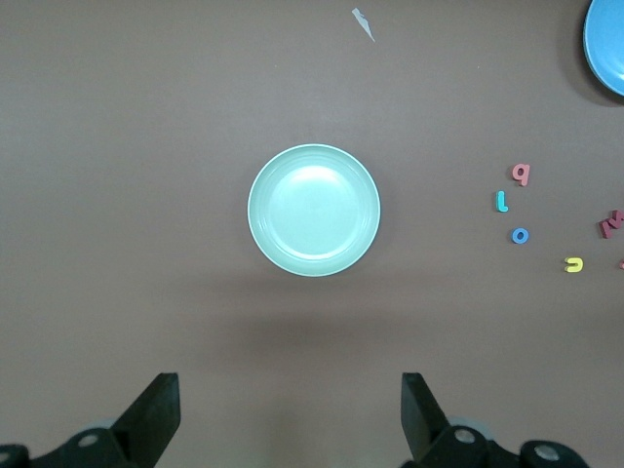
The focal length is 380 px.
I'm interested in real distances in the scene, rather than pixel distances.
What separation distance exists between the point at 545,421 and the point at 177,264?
664mm

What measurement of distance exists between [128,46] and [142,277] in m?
0.35

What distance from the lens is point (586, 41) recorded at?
530mm

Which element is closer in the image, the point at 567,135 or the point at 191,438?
the point at 567,135

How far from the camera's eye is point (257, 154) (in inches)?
22.58

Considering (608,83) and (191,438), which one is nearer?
(608,83)

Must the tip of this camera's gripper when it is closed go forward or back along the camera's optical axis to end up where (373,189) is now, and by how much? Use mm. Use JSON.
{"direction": "forward", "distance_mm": 395}

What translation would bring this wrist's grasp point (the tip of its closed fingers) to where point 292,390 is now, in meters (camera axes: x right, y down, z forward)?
(-0.028, 0.190, 0.460)

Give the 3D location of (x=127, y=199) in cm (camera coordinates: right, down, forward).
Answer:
(-29.1, -6.0, 58.2)

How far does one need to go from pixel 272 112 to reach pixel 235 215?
0.545ft

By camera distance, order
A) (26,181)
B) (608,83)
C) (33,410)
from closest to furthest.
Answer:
(608,83) → (26,181) → (33,410)

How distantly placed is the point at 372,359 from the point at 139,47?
59.9 centimetres

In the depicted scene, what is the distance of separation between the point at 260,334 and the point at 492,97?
514 mm

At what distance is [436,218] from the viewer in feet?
1.93

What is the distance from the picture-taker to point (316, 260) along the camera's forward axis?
0.58m

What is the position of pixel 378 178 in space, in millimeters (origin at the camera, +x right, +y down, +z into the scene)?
(98, -91, 579)

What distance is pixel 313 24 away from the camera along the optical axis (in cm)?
54.8

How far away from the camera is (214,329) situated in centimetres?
61.0

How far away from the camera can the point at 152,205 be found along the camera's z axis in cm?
58.3

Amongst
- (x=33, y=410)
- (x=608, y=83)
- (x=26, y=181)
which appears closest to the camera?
(x=608, y=83)

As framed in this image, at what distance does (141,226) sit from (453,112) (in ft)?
1.67

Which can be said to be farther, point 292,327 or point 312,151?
point 292,327

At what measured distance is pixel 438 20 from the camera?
1.797 feet

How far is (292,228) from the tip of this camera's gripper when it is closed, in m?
0.42

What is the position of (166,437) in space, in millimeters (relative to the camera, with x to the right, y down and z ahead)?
(-54, 72, 135)

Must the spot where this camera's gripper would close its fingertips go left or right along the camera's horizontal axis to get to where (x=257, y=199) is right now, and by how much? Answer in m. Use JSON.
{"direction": "left", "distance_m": 0.075}

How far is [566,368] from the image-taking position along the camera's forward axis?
62.1cm
